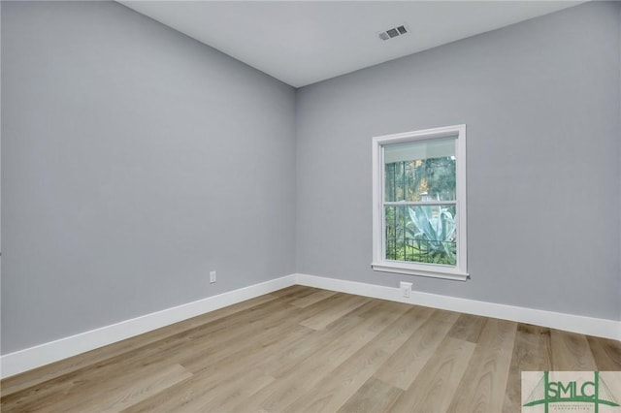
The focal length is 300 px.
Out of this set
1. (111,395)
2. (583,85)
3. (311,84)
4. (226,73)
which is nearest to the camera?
(111,395)

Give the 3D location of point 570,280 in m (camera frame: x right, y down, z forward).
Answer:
(2.31, 0.66, 2.69)

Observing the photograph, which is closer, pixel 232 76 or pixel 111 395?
pixel 111 395

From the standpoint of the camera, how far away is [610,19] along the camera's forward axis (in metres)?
2.59

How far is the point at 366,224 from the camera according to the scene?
3.85m

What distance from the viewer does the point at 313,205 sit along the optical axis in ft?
14.2

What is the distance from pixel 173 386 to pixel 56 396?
661 millimetres

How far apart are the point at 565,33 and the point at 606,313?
249 centimetres

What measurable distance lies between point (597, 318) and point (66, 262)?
14.2ft

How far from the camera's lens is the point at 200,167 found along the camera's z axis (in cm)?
321

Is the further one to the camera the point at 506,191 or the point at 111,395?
the point at 506,191

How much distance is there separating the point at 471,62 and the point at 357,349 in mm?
3060

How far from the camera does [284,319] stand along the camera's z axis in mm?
3035

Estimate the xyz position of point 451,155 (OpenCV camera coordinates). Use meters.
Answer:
(1.57, -0.57, 3.37)

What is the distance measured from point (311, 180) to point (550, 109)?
9.00ft

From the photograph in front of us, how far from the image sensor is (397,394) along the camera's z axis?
5.91 feet

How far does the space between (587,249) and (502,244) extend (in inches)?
24.7

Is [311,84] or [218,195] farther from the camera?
[311,84]

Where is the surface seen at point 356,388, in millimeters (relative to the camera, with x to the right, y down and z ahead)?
(285, 1123, 1866)

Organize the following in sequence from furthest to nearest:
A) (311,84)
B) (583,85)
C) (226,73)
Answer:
(311,84), (226,73), (583,85)

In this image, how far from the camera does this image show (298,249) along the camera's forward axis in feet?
14.6

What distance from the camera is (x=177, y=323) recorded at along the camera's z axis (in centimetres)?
295

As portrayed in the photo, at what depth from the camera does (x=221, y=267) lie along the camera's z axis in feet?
11.1
